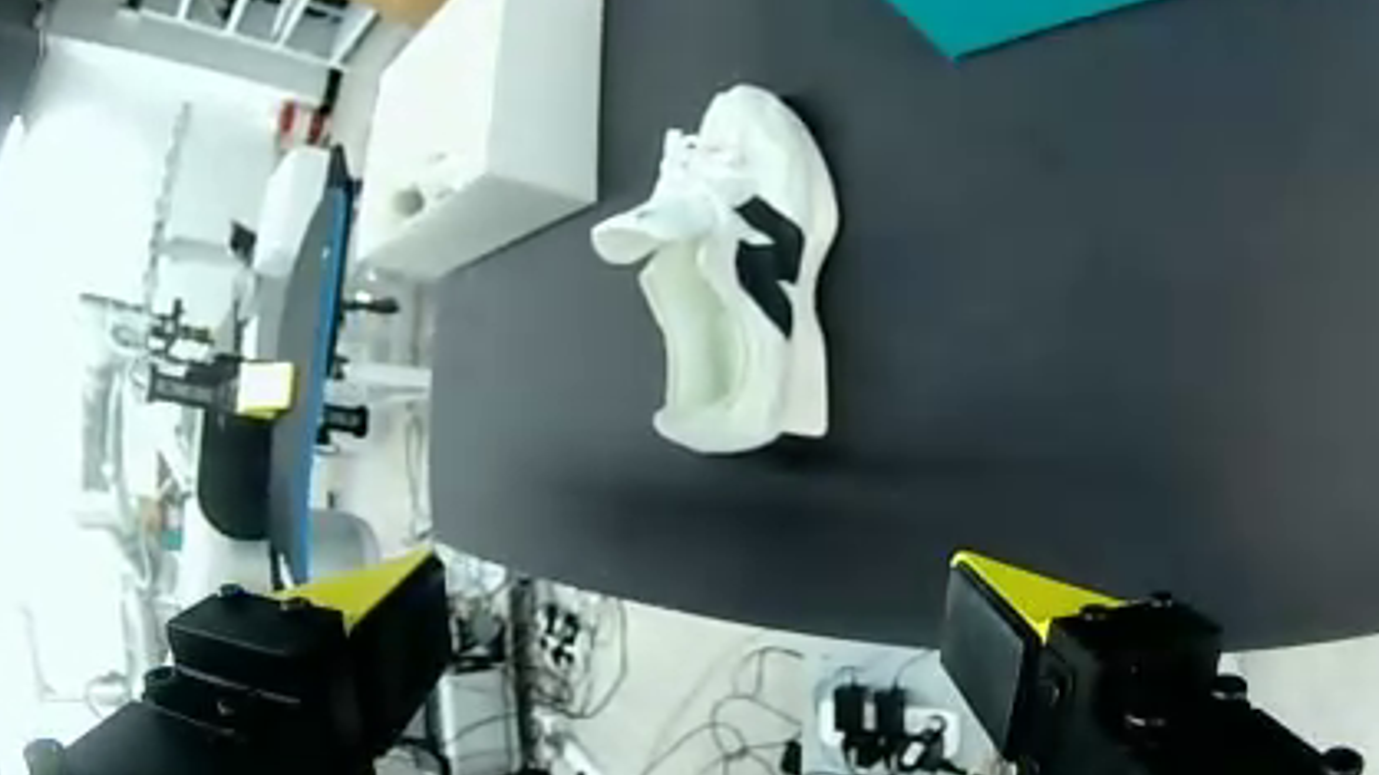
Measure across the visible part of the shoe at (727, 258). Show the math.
Physical size ~ 23.9 cm
Edges: (685, 133), (788, 436)
Size in the image = sqrt((788 - 685)**2 + (436 - 133)**2) = 320 px
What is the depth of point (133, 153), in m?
3.694
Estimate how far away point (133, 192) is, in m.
3.680
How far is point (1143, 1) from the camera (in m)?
0.362
